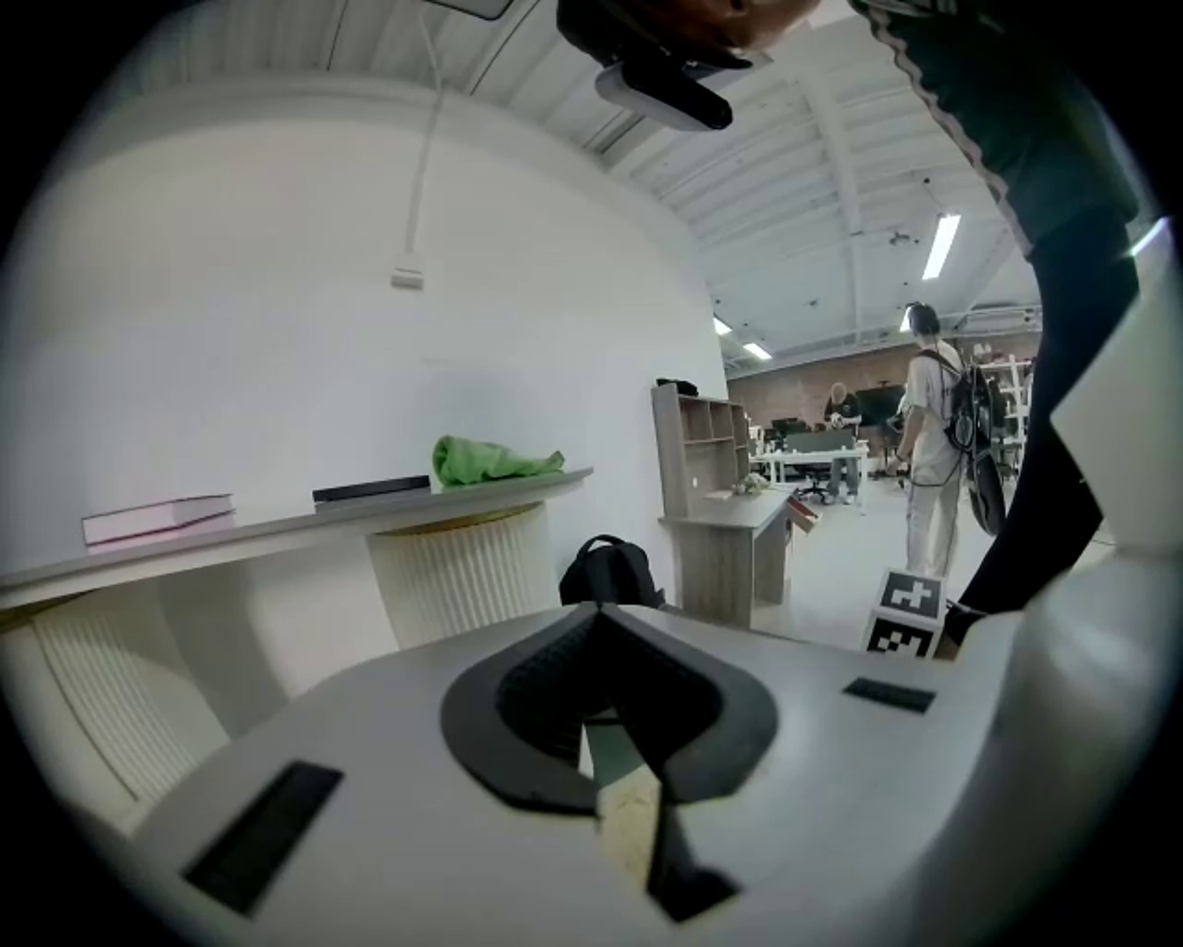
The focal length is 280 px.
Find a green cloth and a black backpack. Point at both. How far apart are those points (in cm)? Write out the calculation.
Green cloth: at (463, 461), depth ≈ 27.8 cm
Black backpack: at (614, 574), depth ≈ 73.7 cm
Offset in the image plane ≈ 35.8 cm
Depth offset = 73.7 - 27.8 = 45.9 cm
Total distance = √(offset in the image plane² + depth offset²) = √(35.8² + 45.9²) = 58.2 cm
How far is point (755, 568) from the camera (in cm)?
147.2
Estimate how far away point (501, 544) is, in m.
0.315
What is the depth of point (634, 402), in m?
1.129
